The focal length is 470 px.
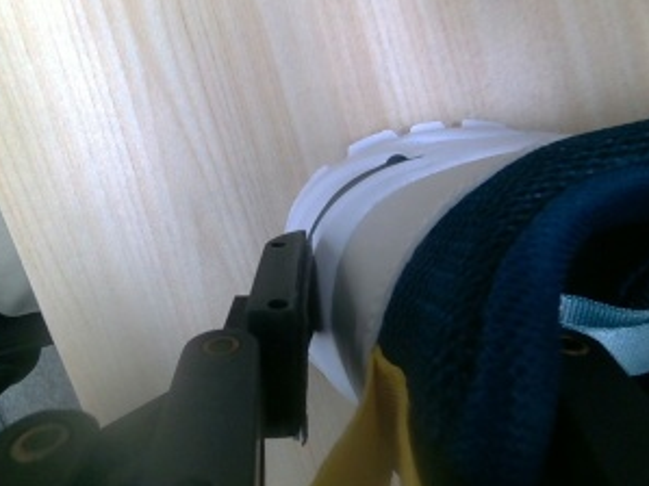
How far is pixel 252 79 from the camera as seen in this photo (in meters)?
0.142

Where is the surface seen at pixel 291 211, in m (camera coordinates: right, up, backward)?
(-0.010, 0.010, -0.148)

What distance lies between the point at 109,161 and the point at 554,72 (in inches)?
5.45

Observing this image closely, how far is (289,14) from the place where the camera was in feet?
0.448

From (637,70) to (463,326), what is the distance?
0.111 m

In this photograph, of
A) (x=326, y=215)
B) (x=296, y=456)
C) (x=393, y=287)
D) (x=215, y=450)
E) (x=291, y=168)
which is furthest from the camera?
(x=296, y=456)

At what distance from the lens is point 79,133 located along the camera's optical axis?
6.00 inches

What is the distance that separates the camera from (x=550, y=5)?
12.9 cm

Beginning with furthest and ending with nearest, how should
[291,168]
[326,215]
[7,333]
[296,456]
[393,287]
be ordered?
[7,333]
[296,456]
[291,168]
[326,215]
[393,287]

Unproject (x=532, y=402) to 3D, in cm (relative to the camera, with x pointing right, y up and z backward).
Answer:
(2.6, -2.0, -5.9)

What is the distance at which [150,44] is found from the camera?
0.473 feet

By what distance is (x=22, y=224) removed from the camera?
16.2cm

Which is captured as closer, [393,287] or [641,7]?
[393,287]

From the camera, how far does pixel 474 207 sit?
75 millimetres

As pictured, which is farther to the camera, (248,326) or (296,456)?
(296,456)

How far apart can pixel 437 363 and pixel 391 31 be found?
10.5 centimetres

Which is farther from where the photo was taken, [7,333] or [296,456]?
[7,333]

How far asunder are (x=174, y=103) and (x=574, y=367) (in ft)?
0.426

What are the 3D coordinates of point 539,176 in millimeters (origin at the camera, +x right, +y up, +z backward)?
(33, 10, -72)

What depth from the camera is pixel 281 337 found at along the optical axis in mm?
81

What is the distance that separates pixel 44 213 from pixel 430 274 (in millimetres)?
143

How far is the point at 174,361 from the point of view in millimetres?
166

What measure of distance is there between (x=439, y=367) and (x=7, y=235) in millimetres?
276
